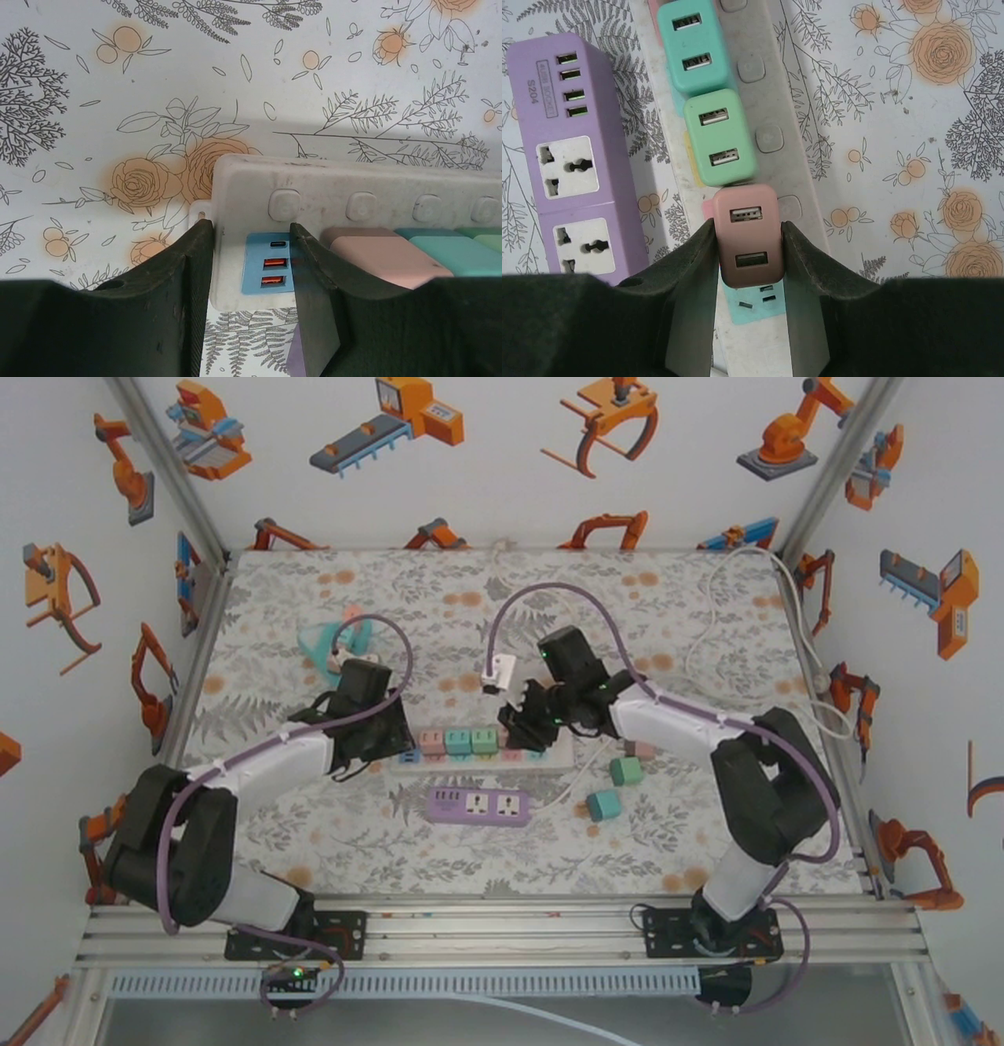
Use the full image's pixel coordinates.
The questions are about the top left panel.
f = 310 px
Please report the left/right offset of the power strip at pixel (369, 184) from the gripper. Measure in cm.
Just about 5.9 centimeters to the right.

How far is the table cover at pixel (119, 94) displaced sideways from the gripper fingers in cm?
Probably 6.2 centimeters to the left.

